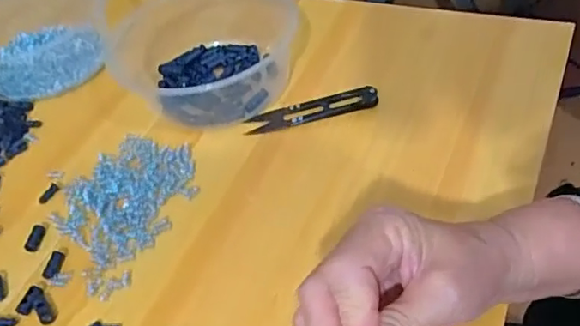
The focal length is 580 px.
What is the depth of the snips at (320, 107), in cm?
44.1
